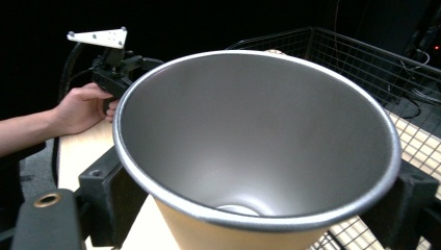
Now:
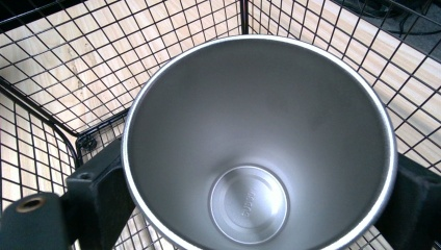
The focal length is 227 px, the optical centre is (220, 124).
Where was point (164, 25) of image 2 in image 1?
hidden
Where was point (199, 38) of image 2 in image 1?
hidden
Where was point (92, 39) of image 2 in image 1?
hidden
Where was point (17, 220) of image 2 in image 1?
on the gripper
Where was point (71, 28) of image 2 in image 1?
hidden
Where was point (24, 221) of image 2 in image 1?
on the gripper
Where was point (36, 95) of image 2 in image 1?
hidden
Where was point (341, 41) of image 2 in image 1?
hidden
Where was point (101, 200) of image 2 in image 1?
on the gripper
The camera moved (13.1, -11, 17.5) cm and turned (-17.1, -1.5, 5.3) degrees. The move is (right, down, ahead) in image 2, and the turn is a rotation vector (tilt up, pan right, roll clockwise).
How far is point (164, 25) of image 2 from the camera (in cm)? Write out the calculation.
Match in image 1: hidden, so can't triangulate
Depth: about 31.9 cm
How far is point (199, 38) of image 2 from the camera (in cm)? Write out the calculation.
Match in image 1: hidden, so can't triangulate
Depth: about 29.8 cm
